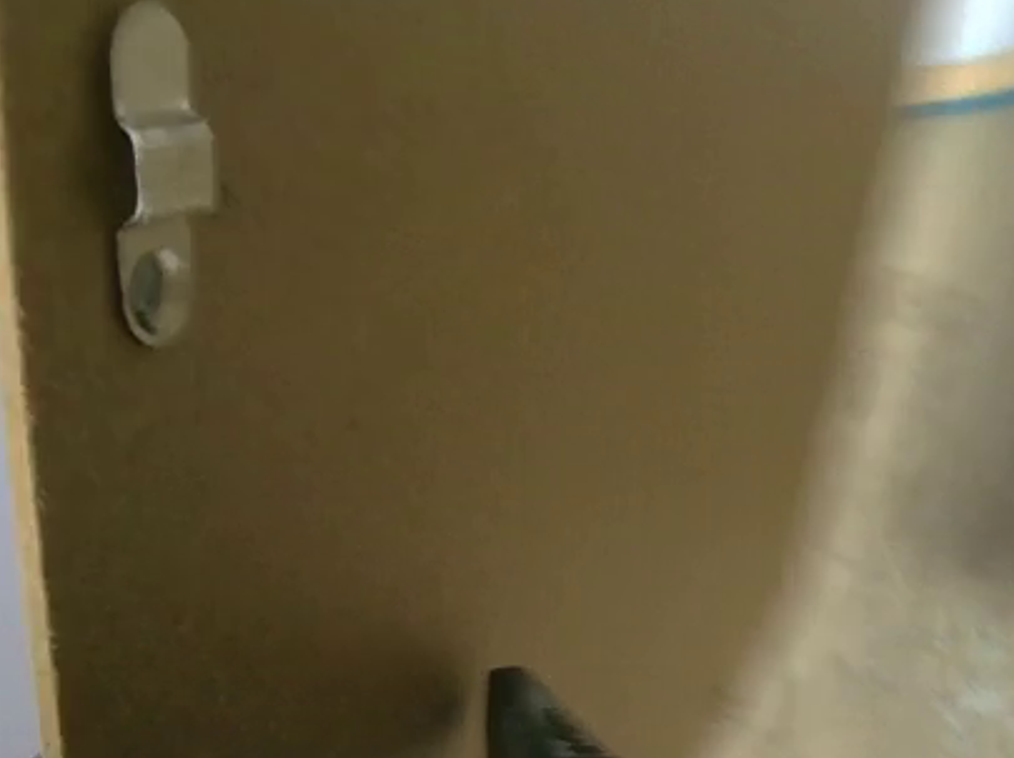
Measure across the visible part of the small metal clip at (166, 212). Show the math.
True size ~ 2.5 cm
Endpoints: (160, 5), (170, 340)
Size in the image = sqrt((170 - 160)**2 + (340 - 5)**2) = 335 px
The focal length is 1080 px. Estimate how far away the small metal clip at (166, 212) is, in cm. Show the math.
Depth = focal length * true size / size in the image = 1080 * 2.5 / 335 = 8.1 cm
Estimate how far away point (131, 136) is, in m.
0.08
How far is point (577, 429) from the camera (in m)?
0.15
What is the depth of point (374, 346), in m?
0.11
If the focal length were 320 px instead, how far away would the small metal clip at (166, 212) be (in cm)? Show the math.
Depth = focal length * true size / size in the image = 320 * 2.5 / 335 = 2.4 cm
